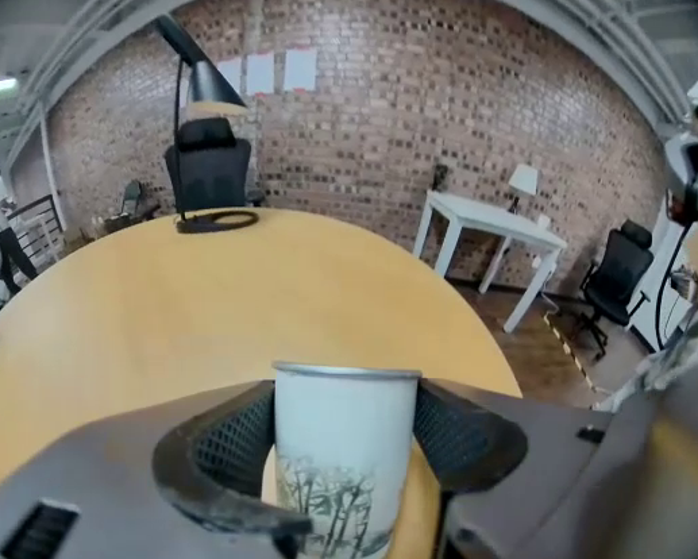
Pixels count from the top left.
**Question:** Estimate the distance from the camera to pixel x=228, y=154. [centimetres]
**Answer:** 95 cm

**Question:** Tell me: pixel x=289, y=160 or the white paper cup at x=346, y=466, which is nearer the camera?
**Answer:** The white paper cup at x=346, y=466

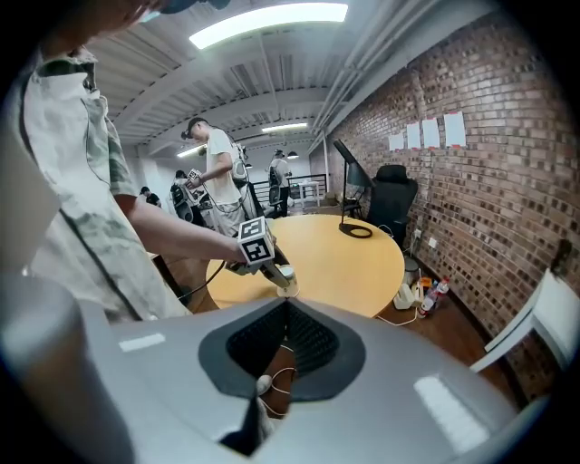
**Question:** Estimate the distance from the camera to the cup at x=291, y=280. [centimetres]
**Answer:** 38 cm

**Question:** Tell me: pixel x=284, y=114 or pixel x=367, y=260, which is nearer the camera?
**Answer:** Pixel x=367, y=260

